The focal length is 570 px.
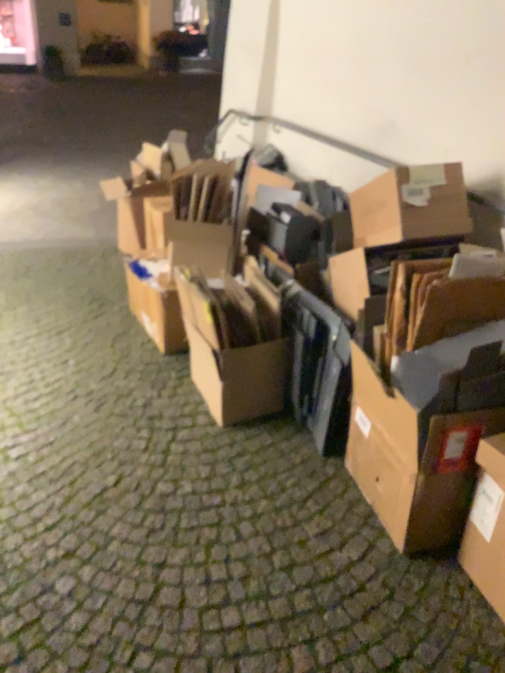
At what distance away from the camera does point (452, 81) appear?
2.10 m

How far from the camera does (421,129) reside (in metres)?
2.31

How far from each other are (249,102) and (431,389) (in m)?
2.96

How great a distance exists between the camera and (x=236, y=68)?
12.7ft

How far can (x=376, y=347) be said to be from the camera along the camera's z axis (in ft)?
5.67

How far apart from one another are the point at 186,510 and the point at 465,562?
2.74 feet

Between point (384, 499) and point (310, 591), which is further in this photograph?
point (384, 499)

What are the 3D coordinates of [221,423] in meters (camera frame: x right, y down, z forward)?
(-0.12, 0.36, 2.17)

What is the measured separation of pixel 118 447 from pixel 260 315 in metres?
0.71

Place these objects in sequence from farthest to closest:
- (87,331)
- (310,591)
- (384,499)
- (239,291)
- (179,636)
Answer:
(87,331) > (239,291) > (384,499) > (310,591) > (179,636)

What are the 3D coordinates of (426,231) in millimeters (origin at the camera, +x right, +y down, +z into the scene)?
(594, -333, 1926)

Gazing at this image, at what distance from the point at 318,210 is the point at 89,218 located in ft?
9.66

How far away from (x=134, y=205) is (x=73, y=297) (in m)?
0.71

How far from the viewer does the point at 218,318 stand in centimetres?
201

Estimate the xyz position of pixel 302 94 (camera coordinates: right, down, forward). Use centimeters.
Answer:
(29, -135, 326)

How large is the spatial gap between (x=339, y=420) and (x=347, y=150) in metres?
1.46

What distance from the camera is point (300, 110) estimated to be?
3.30 meters

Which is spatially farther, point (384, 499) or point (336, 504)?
point (336, 504)

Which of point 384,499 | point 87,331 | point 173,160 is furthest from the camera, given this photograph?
point 173,160

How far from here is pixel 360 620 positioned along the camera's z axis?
1.48 m

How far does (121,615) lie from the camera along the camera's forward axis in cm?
145

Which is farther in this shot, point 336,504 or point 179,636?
point 336,504

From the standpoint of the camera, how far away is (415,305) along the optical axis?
153 centimetres
